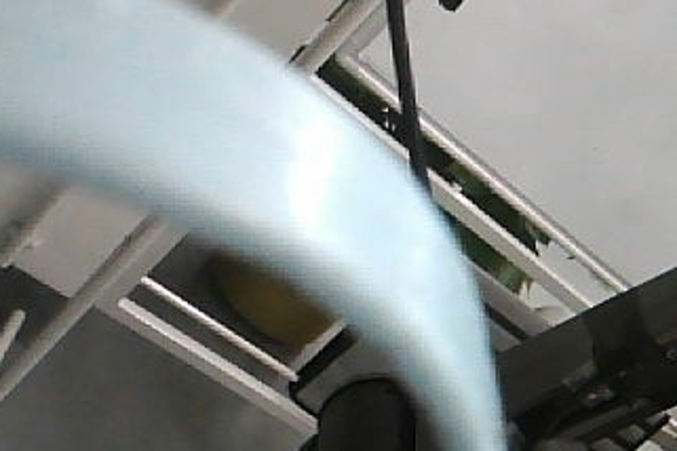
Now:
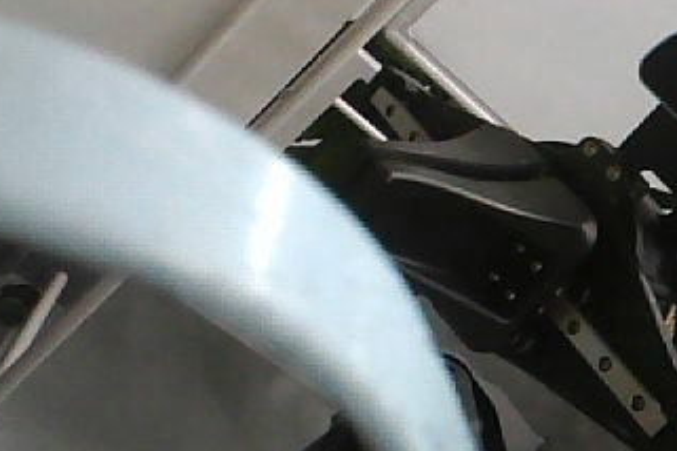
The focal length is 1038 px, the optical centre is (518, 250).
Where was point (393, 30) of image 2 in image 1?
[345, 55]
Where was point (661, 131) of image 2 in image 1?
moved
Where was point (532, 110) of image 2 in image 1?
[487, 129]
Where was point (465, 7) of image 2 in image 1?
[416, 29]
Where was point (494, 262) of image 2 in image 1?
moved
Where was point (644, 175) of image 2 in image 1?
moved
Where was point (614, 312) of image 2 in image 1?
moved
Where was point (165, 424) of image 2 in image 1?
out of view
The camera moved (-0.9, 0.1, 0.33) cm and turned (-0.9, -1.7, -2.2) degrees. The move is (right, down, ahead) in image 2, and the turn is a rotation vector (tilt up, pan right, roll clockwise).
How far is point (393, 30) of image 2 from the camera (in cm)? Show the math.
In image 1: (345, 55)
Lens distortion: small
With the camera's turn undone = (345, 55) rotated by (0.9, 1.7, 2.2) degrees = (384, 33)
Parallax in x = 384 - 393 = -9 px, too small to triangulate
Estimated depth ≈ 109.6 cm
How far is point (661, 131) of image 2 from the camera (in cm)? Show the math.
In image 1: it moved, so can't triangulate
Estimated depth ≈ 35.0 cm
